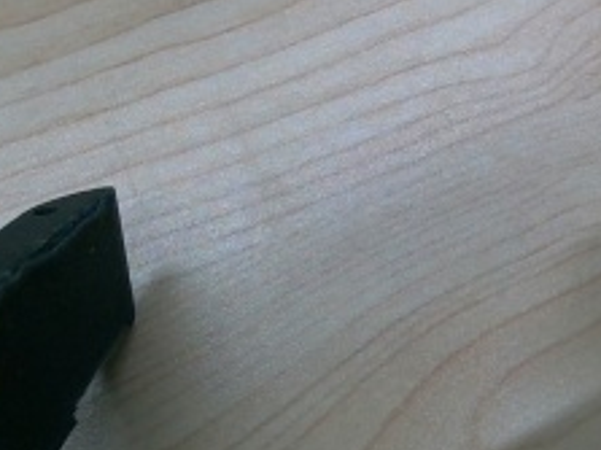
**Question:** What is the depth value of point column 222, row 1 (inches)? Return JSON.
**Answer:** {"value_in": 4.8}

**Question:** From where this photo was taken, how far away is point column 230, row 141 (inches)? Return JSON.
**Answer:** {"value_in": 4.3}

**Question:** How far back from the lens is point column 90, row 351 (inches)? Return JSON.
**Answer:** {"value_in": 3.1}

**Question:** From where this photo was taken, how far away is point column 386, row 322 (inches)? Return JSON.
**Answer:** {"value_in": 3.7}

